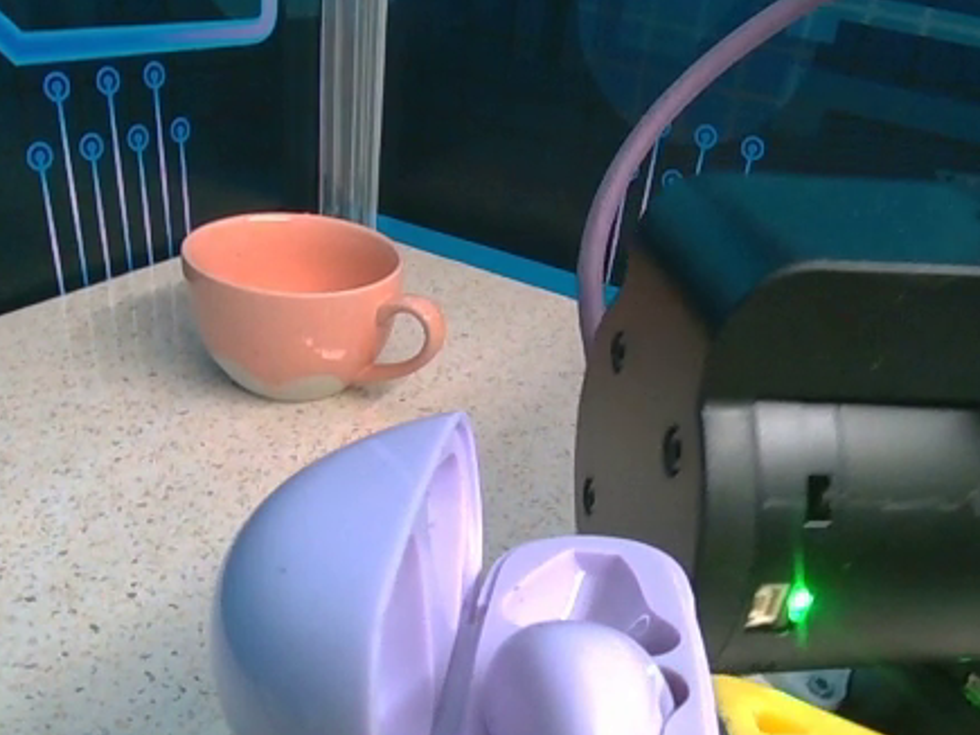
If the image is turned a quarter turn clockwise, does the salmon-pink ceramic cup end up higher or lower than the lilac earbud near [577, 700]?
A. higher
B. lower
A
From the camera's view, which way should the lilac earbud near [577, 700] not be slid if it is meant to get closer to the salmon-pink ceramic cup sideways: left or right?
A. left
B. right
B
A horizontal line sweeps down the photo from the top edge. Which of the salmon-pink ceramic cup or the lilac earbud near [577, 700] does it touch first?
A. the salmon-pink ceramic cup
B. the lilac earbud
A
If a flash went off at the camera, which object would its light reach first, the lilac earbud near [577, 700] or the salmon-pink ceramic cup?
A. the lilac earbud
B. the salmon-pink ceramic cup
A
Which one would leave less free room on a small plate if set down on it, the salmon-pink ceramic cup or the lilac earbud near [577, 700]?
A. the salmon-pink ceramic cup
B. the lilac earbud
A
Would the salmon-pink ceramic cup slide through a gap that the lilac earbud near [577, 700] only barely fits through?
A. no
B. yes
A
